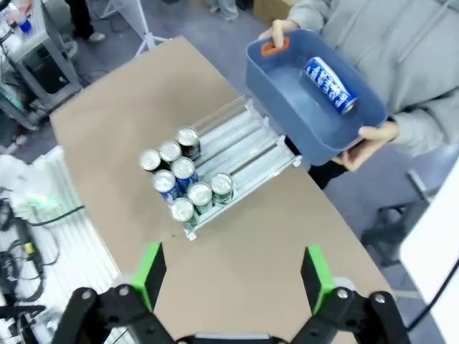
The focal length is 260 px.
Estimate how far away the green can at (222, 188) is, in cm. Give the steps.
Physical span ≈ 4.7 cm
Edge pixels: (211, 188), (233, 188)
Span in pixels = 233 - 211 = 22 px
Distance from the camera = focal length × physical span / span in pixels = 260 × 4.7 / 22 = 55.5 cm
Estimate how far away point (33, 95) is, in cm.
152.7
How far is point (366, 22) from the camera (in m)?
0.42
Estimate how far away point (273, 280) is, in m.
0.63
